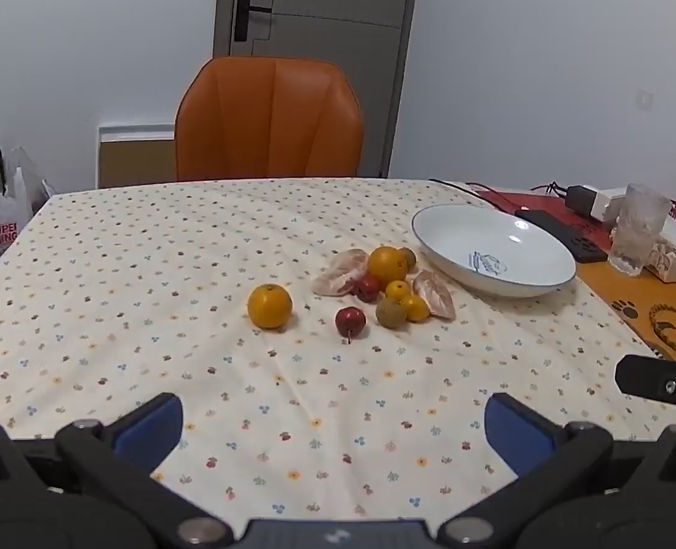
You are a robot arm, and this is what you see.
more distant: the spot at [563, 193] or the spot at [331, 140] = spot at [331, 140]
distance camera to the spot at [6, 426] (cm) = 25.3
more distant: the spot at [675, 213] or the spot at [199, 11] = spot at [199, 11]
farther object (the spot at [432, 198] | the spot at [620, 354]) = spot at [432, 198]
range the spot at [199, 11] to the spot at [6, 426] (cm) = 191.2
